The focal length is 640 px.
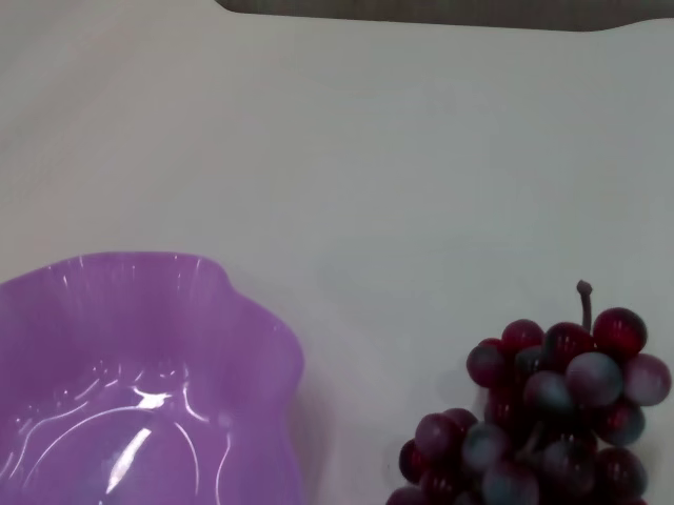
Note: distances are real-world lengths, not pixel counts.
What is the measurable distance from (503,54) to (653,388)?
33.3cm

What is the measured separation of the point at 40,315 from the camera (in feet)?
1.10

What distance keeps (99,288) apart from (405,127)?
0.23 m

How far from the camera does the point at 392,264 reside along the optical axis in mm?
369

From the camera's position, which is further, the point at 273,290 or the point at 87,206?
the point at 87,206

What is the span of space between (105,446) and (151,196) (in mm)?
190

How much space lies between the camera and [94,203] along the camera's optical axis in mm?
458

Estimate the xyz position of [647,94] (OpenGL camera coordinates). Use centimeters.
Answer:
(20.0, 10.6, -42.6)

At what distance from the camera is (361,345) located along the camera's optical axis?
1.099 ft

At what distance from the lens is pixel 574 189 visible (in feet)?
1.25

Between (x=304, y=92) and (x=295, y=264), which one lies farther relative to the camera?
(x=304, y=92)

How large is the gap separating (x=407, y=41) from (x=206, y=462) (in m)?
0.37

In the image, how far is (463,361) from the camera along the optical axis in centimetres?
31.7

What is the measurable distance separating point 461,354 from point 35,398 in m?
0.22

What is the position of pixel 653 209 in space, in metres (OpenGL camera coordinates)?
(0.173, 0.025, -0.360)

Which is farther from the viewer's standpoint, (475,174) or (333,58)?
(333,58)

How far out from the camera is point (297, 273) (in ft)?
1.24

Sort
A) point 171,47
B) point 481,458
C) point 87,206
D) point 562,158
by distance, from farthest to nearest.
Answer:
point 171,47, point 87,206, point 562,158, point 481,458

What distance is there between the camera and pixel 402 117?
460 mm

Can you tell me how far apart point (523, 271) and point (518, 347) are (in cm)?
9.0

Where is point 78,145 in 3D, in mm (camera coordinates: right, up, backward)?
(-211, 86, -512)

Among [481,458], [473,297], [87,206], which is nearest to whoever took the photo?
[481,458]

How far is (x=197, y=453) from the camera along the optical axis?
311 mm
